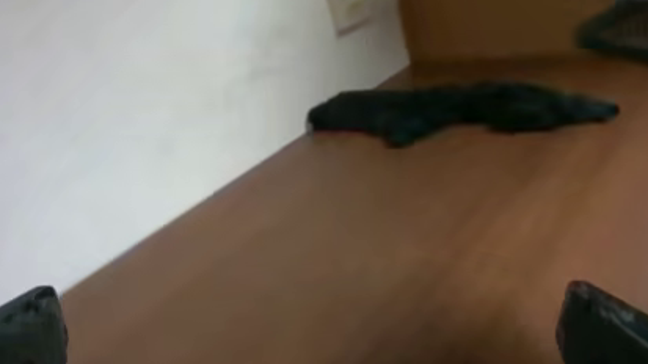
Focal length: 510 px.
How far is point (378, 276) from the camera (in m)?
0.49
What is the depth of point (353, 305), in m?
0.46
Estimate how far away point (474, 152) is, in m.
0.67
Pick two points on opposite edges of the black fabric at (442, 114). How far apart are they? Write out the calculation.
Real span ≈ 46.9 cm
Opposite edges: (308, 123), (613, 104)
Span in the image = √((613 - 308)² + (123 - 104)²) = 306 px
